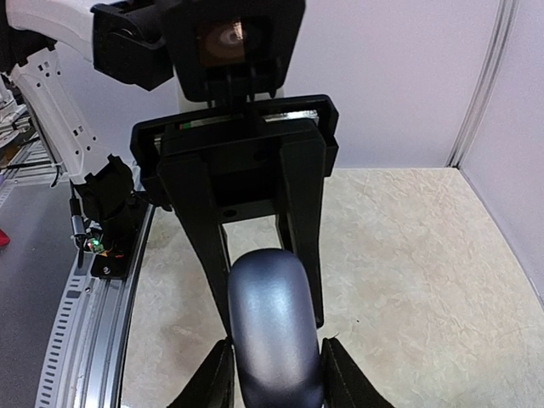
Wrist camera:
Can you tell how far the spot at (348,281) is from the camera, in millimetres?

About 421 millimetres

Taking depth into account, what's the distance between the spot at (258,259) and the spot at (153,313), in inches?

About 14.1 inches

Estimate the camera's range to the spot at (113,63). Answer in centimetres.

About 18.3 centimetres

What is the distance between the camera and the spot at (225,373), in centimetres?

About 7.7 centimetres

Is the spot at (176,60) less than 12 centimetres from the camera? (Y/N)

Y

